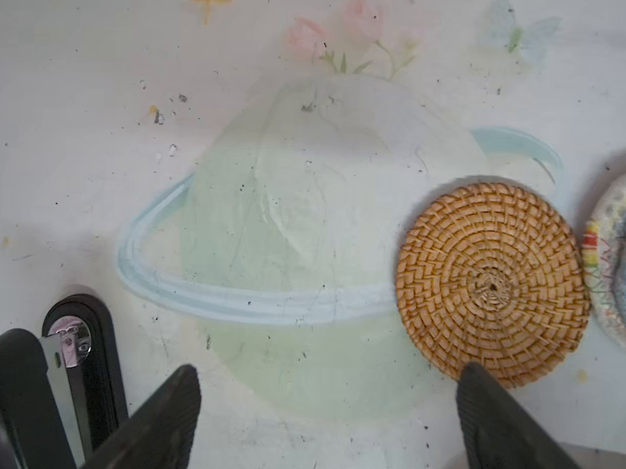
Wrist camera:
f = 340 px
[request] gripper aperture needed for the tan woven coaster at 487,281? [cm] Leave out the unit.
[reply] 10.4
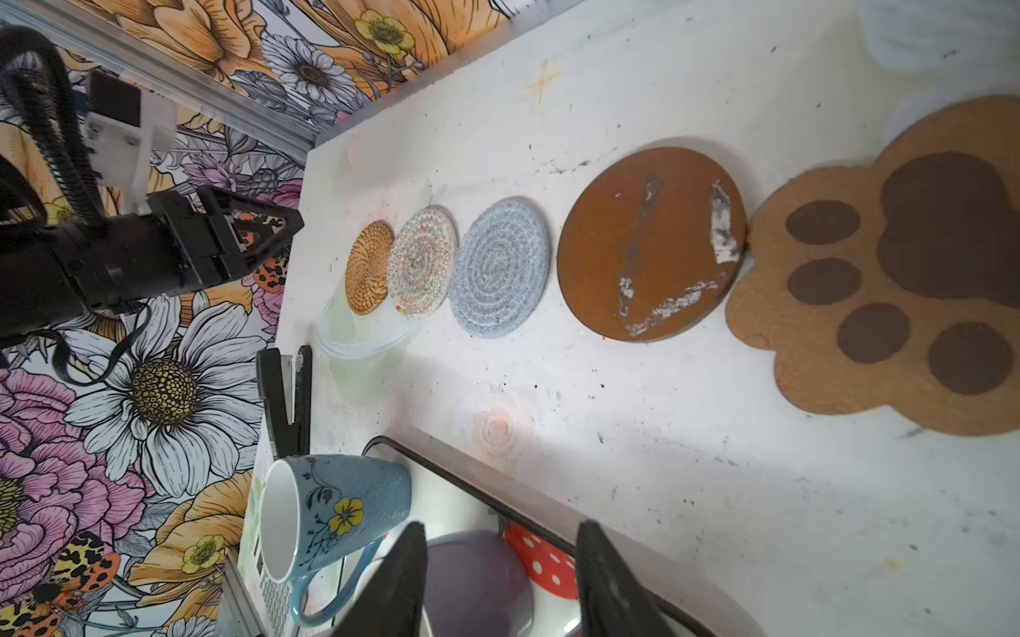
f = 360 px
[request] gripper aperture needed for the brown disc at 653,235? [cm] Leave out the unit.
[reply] 10.7
